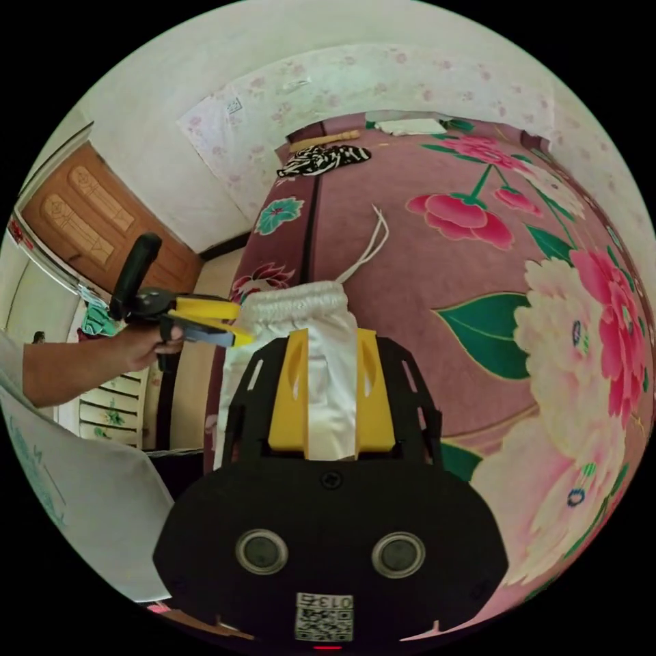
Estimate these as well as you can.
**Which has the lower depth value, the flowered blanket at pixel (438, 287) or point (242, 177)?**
the flowered blanket at pixel (438, 287)

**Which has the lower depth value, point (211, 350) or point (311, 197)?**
point (311, 197)

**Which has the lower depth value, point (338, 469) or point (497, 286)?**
point (338, 469)

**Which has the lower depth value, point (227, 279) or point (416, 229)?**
point (416, 229)

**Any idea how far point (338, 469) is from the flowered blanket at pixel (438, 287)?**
37.1 cm

